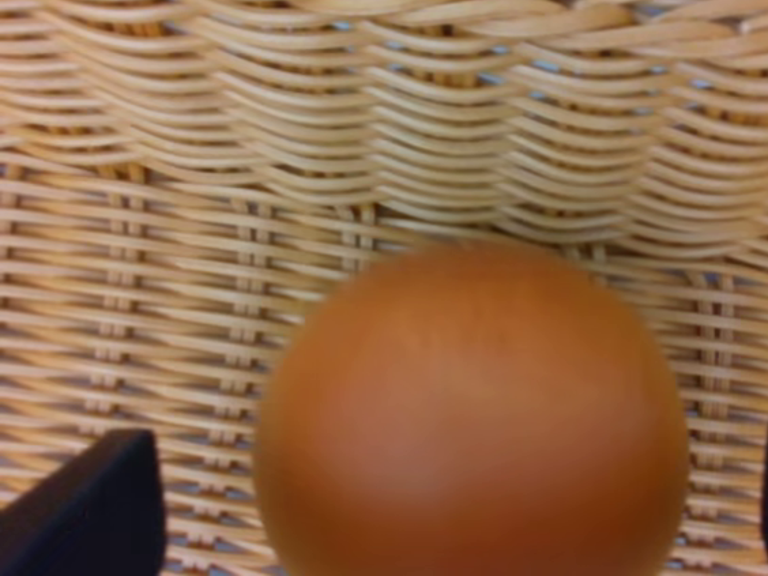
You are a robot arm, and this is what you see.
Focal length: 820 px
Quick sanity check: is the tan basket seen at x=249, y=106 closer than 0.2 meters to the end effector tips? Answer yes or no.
Yes.
